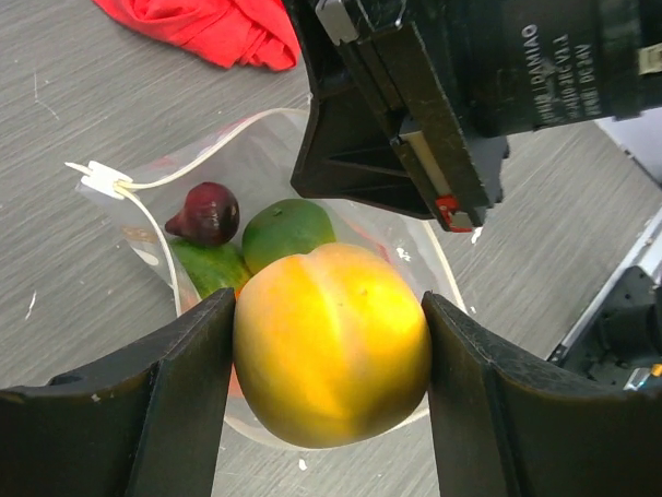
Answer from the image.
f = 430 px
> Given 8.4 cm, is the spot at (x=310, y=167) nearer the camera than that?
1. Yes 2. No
2. No
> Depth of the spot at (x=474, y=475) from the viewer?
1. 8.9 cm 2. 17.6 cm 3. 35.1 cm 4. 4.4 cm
1. 8.9 cm
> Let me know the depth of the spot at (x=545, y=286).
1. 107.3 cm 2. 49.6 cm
2. 49.6 cm
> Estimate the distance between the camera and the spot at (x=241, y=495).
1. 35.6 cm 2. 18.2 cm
1. 35.6 cm
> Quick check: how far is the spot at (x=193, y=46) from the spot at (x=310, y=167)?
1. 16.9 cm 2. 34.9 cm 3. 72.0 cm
2. 34.9 cm
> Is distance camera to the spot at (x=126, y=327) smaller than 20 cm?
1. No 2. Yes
1. No
